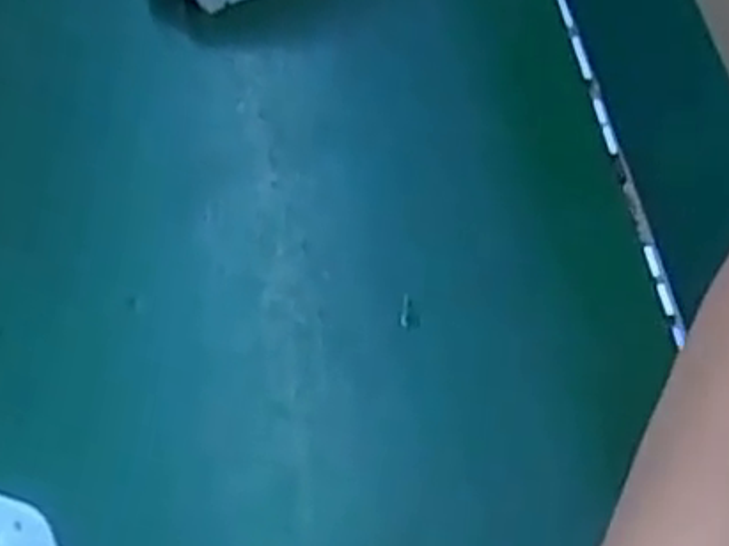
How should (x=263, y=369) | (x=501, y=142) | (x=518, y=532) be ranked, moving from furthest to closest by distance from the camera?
(x=501, y=142)
(x=263, y=369)
(x=518, y=532)

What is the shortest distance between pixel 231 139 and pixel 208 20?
6.3 cm

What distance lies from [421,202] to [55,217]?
13.2 centimetres

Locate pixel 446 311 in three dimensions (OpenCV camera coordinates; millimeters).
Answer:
(28, 13, 412)

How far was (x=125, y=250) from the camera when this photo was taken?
43.7cm

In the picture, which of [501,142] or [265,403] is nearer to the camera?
[265,403]

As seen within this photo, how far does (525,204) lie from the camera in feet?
1.444

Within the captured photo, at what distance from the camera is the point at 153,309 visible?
42.1 centimetres

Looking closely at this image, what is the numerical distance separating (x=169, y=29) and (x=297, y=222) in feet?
0.402

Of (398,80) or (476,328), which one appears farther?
(398,80)

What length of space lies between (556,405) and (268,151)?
0.481 feet

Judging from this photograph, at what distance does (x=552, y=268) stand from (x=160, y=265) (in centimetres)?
13.8

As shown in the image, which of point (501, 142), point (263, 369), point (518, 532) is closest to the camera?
point (518, 532)

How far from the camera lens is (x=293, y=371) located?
0.401 meters

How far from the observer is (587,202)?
0.443 meters

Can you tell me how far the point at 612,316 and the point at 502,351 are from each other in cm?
4.1

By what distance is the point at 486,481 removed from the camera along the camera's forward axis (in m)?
0.374

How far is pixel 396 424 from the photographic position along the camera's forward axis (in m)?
0.388

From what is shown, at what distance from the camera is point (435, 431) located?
38.5 centimetres

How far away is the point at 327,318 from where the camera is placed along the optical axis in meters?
0.412

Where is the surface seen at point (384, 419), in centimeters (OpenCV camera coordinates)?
(0.6, 4.7, 38.9)

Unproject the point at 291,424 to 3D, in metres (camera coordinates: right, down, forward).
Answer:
(-0.023, 0.049, 0.393)

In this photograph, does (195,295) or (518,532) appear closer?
(518,532)
